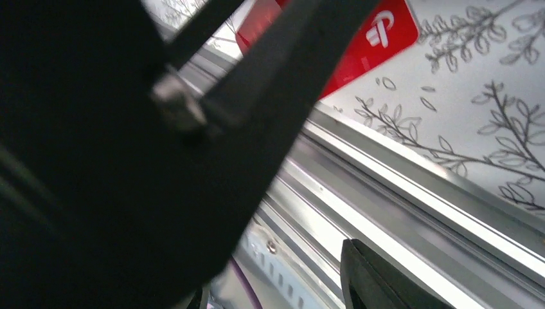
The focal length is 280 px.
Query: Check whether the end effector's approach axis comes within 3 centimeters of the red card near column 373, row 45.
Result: nope
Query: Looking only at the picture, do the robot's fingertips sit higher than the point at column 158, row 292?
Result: Yep.
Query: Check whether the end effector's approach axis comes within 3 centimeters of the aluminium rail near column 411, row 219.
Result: nope
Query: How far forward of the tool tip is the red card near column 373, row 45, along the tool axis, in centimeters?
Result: Around 2.5 centimeters forward.
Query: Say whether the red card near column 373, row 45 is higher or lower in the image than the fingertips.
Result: The red card near column 373, row 45 is higher in the image.
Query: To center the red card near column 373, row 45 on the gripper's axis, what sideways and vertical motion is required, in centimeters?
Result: Go 3.0 centimeters right and 6.6 centimeters up.
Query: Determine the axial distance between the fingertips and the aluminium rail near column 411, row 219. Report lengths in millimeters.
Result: Something like 15 millimeters.
